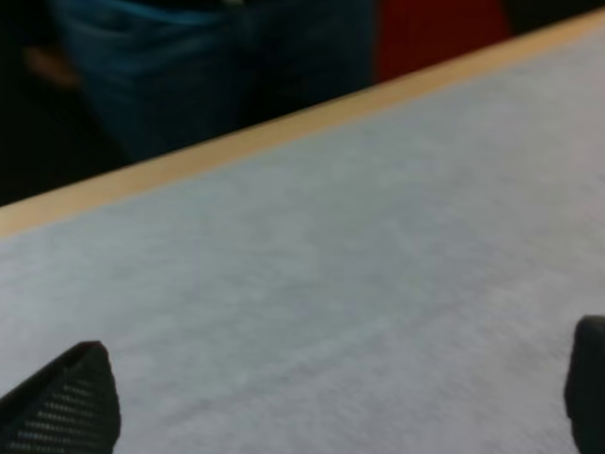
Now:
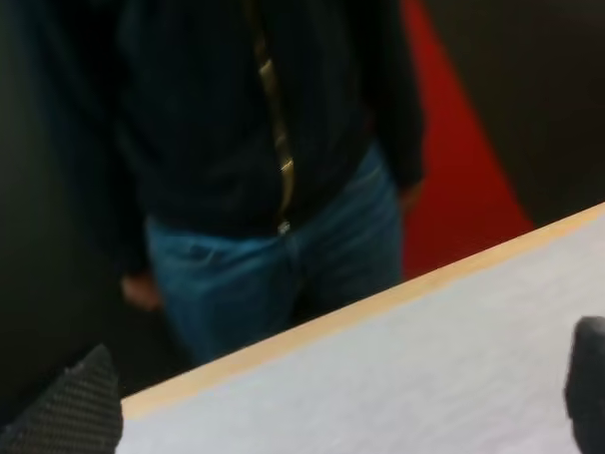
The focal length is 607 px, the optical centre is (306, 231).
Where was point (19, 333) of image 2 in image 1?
out of view
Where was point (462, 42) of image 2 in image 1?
out of view
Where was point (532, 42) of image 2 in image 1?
out of view
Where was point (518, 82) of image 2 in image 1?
out of view
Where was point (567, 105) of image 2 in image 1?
out of view
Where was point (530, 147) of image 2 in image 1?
out of view
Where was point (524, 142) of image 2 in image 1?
out of view
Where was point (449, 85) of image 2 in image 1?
out of view
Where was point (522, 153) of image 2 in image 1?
out of view
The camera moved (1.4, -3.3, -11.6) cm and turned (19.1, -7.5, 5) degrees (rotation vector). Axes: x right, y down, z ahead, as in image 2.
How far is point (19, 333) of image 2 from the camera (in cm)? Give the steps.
In image 1: out of view, so can't triangulate
Depth ≈ 94.7 cm
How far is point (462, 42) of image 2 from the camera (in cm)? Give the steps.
In image 1: out of view, so can't triangulate
Depth ≈ 96.6 cm
